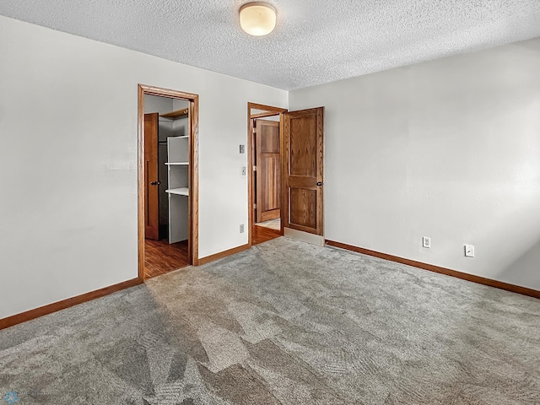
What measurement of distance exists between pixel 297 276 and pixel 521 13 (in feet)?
9.74

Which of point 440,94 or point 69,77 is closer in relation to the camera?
point 69,77

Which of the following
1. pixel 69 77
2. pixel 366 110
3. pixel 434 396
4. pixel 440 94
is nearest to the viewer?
pixel 434 396

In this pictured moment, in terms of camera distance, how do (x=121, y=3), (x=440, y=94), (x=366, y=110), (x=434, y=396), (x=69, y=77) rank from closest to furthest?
(x=434, y=396)
(x=121, y=3)
(x=69, y=77)
(x=440, y=94)
(x=366, y=110)

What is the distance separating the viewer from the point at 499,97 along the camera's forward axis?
302 centimetres

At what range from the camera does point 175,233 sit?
4.81 m

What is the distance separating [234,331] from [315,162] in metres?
2.91

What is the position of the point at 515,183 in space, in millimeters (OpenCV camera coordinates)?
(2352, -182, 2971)

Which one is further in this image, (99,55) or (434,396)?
(99,55)

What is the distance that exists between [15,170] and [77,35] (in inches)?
49.9

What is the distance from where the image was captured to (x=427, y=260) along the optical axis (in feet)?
11.9

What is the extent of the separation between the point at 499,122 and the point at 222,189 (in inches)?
122

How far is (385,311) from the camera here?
103 inches

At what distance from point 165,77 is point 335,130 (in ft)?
7.74

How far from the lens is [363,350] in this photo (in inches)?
82.0

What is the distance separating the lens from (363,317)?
2.52 m

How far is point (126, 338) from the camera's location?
223 centimetres

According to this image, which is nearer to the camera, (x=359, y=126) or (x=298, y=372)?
(x=298, y=372)

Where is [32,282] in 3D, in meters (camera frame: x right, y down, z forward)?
(-1.95, 0.66, 2.55)

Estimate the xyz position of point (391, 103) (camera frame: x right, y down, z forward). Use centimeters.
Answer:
(149, -122, 383)

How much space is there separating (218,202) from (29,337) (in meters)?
2.29

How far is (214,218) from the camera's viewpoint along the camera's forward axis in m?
4.02

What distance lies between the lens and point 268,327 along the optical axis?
7.78 feet
